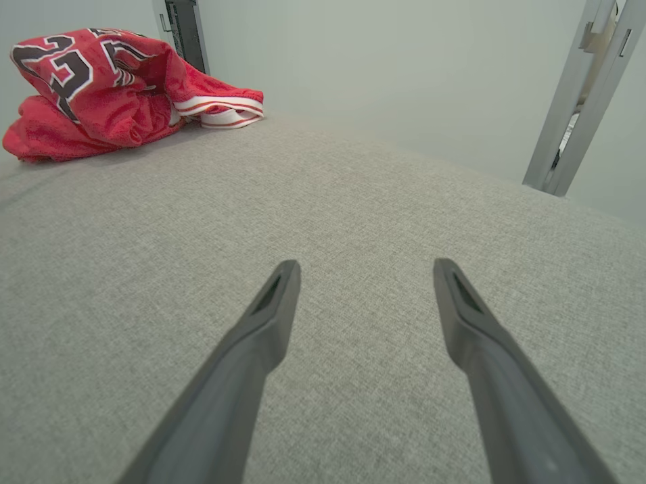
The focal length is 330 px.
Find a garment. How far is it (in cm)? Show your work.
Position in the image: (120, 88)
Opposite edges: (116, 29), (137, 145)
Size in the image = sqrt((137 - 116)^2 + (145 - 29)^2) = 118 px
True size: about 10.5 cm
Distance from the camera = focal length * true size / size in the image = 330 * 10.5 / 118 = 29.4 cm
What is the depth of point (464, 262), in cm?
21.5
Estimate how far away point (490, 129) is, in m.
0.62
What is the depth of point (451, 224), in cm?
25.2
